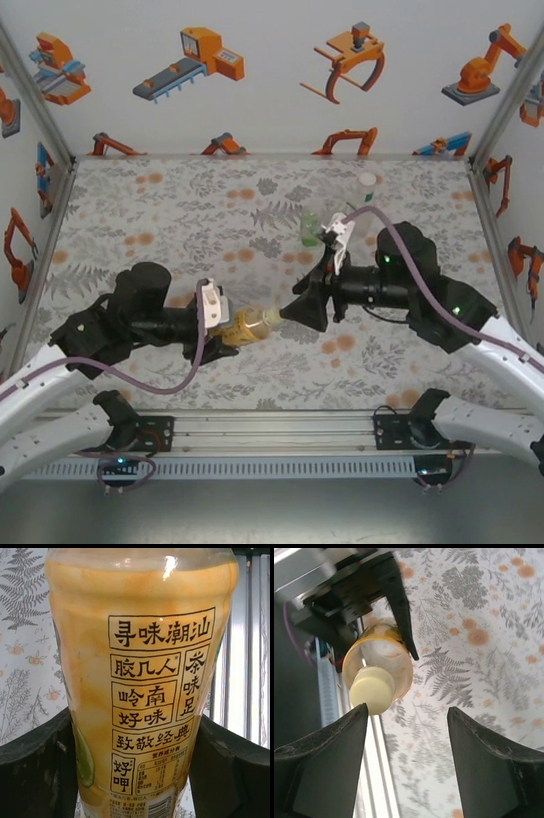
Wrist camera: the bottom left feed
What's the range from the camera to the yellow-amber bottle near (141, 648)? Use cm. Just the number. 6.5
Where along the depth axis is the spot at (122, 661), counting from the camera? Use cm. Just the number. 6.8
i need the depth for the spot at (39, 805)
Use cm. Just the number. 7.8
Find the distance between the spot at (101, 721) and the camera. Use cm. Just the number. 8.3
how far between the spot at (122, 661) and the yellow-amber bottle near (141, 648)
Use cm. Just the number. 0.6
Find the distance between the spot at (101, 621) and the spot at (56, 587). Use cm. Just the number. 1.7
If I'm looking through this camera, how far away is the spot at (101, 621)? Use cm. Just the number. 6.4
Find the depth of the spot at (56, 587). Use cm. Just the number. 6.8
